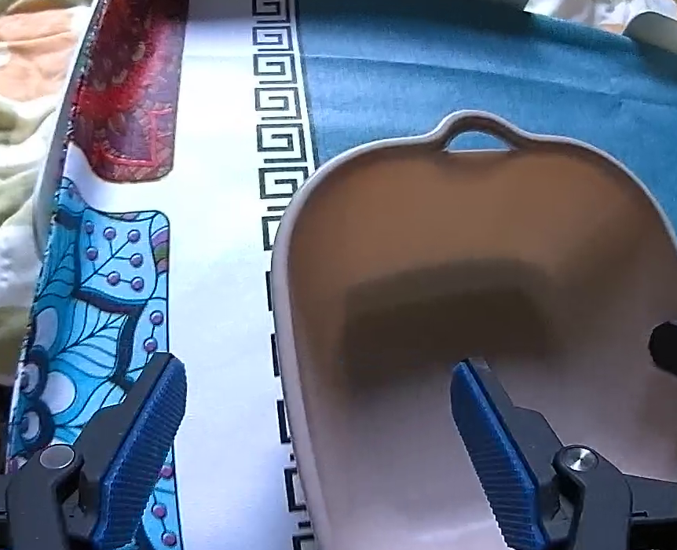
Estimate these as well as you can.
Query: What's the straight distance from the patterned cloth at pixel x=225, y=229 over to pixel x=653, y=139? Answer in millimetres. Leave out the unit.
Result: 286
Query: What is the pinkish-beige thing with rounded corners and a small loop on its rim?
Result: It is an empty plastic tub or basin.
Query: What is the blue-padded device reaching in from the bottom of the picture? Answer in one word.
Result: Gripper
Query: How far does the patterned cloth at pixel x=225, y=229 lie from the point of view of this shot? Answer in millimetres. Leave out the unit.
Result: 192
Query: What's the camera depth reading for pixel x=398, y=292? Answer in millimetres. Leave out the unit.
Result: 181
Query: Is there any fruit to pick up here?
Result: No, none is visible.
